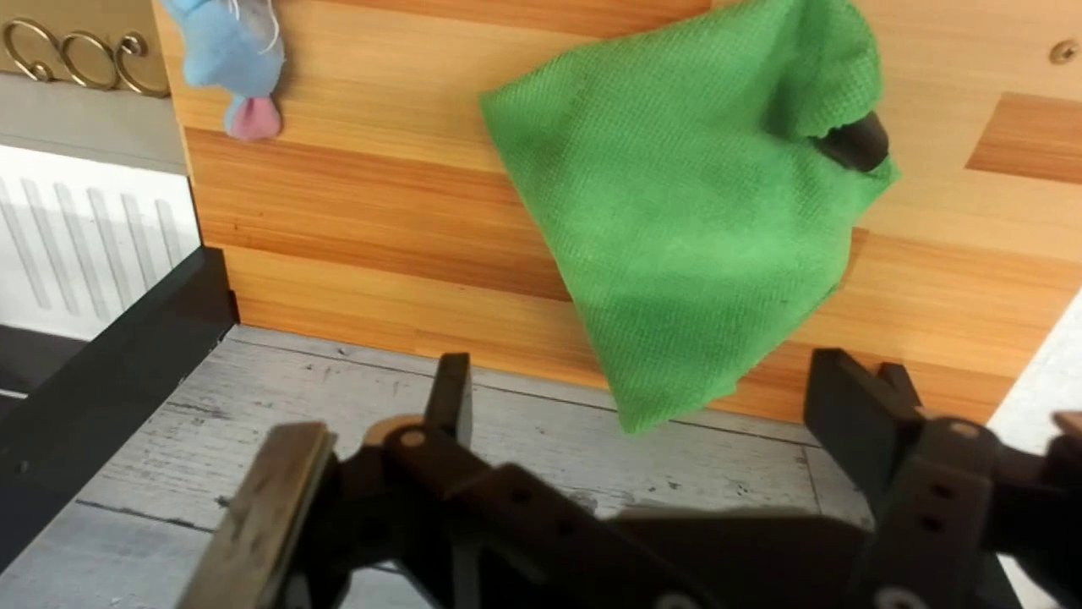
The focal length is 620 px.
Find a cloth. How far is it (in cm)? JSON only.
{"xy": [675, 194], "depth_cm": 24.2}
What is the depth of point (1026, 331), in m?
0.269
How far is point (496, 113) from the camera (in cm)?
24.6
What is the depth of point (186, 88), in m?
0.273
